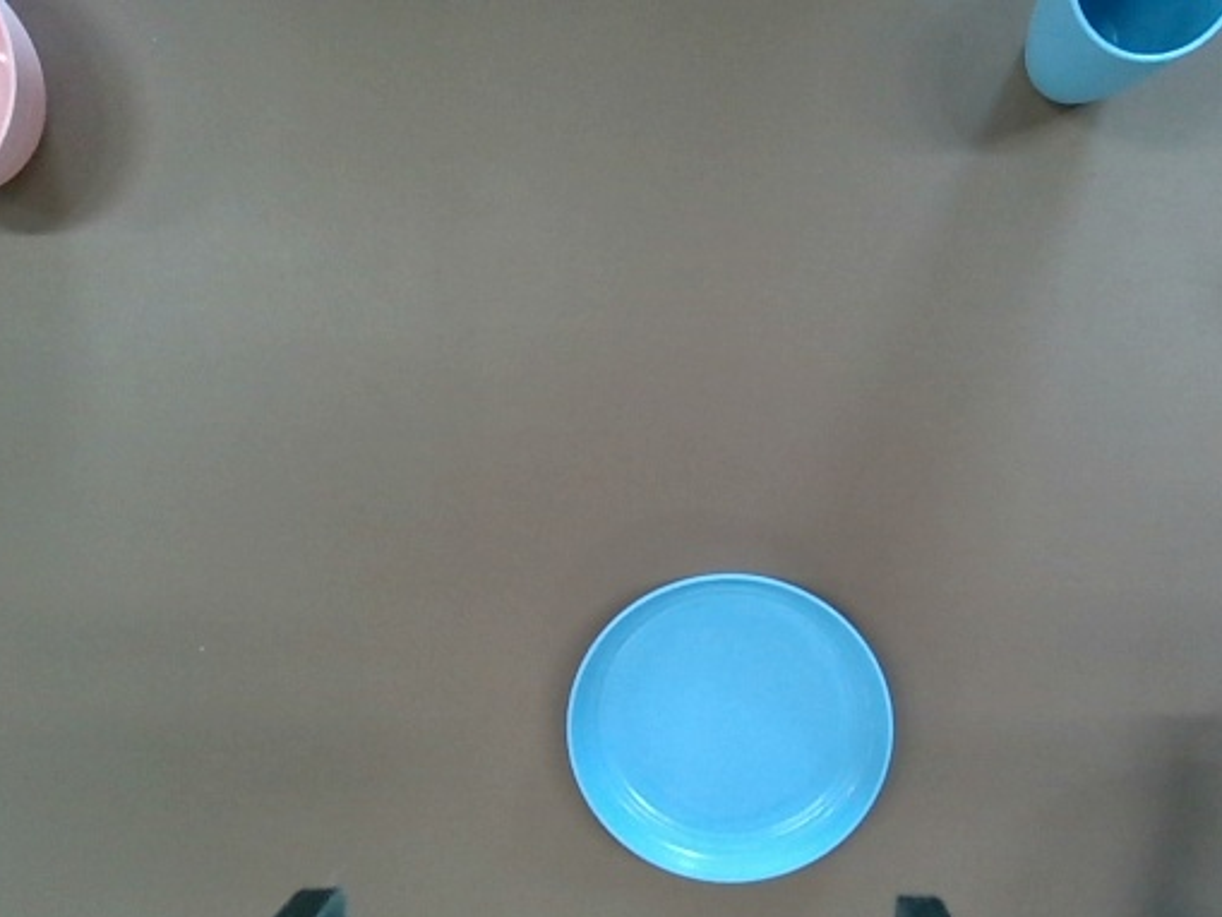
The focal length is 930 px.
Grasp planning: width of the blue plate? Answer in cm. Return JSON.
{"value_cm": 20.0}
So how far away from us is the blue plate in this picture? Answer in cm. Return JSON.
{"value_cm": 58.5}
